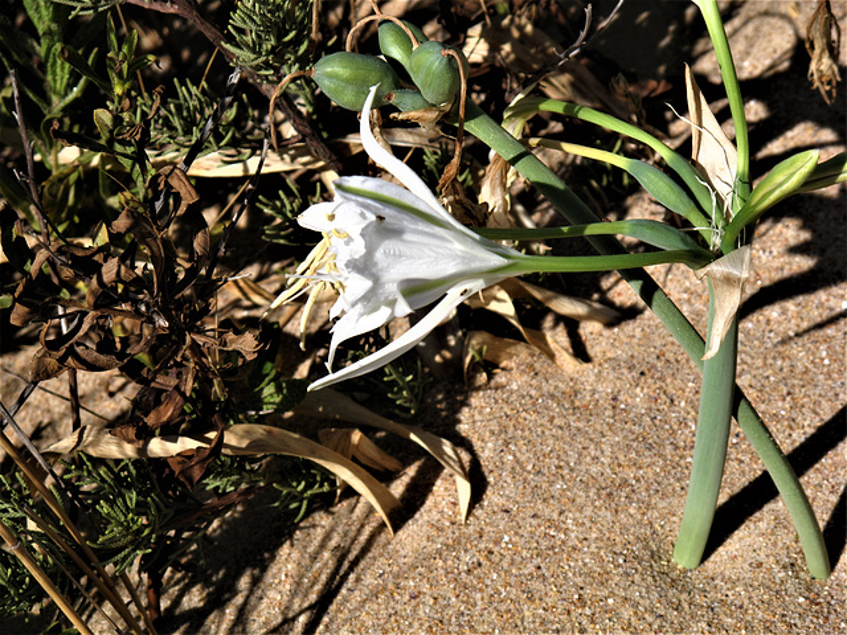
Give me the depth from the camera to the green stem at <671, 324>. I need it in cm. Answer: roughly 39.4 centimetres
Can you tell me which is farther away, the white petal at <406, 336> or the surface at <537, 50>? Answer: the surface at <537, 50>
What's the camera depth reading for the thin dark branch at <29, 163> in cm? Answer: roughly 42.2 centimetres
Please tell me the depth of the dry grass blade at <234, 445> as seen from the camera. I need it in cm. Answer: roughly 46.3 centimetres
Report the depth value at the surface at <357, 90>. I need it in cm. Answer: roughly 34.3 centimetres
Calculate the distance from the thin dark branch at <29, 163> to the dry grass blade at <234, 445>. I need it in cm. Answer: roughly 13.3 centimetres
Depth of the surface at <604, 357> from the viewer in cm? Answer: roughly 55.3 centimetres
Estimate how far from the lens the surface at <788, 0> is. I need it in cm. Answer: roughly 62.8 centimetres
